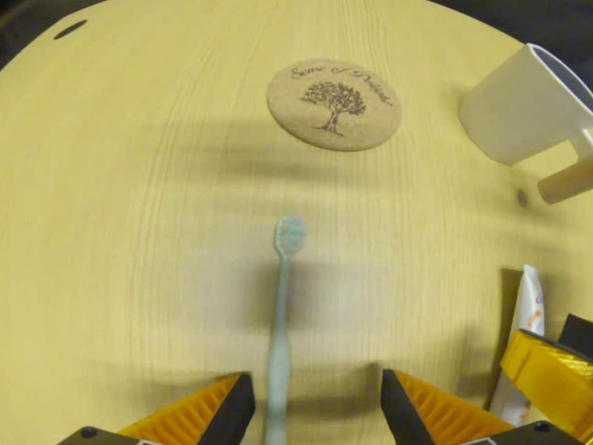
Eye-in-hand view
Between pixel <223, 398> and pixel <243, 127>, the lens is nearest to pixel <223, 398>.
The distance of pixel <164, 119> from pixel <223, 398> is about 20.1 centimeters.
Pixel <288, 248> and pixel <243, 127> are 9.8 centimeters apart.
